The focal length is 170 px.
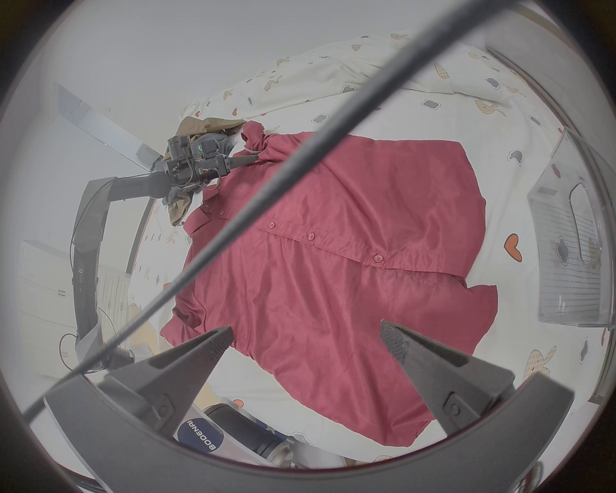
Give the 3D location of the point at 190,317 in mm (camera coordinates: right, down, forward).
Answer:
(-268, 162, 316)

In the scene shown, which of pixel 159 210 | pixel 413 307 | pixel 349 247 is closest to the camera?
pixel 413 307

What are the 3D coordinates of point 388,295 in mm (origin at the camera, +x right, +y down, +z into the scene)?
(103, 62, 196)

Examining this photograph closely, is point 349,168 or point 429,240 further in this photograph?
point 349,168

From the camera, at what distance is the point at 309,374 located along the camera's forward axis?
0.200 m

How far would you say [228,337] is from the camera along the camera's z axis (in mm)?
85

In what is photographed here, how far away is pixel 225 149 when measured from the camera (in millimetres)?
501

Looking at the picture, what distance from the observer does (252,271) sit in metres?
0.303

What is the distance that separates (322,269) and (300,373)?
0.522ft

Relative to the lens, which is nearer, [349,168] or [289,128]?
[349,168]

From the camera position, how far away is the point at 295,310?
245mm

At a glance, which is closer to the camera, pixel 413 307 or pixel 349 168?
pixel 413 307

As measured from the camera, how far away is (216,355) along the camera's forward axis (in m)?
0.070

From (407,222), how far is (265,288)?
0.808 feet

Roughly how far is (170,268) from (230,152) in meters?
0.454

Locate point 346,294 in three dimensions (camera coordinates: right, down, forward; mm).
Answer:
(53, 65, 220)

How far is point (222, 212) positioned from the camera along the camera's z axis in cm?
40.2

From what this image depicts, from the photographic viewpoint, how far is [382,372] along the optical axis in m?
0.162

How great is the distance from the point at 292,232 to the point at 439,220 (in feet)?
0.750

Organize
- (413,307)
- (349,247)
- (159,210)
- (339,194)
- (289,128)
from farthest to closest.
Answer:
(159,210) → (289,128) → (339,194) → (349,247) → (413,307)

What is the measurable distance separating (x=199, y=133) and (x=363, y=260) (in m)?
0.678

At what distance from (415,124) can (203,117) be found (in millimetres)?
1082

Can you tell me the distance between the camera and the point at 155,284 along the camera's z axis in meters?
0.499
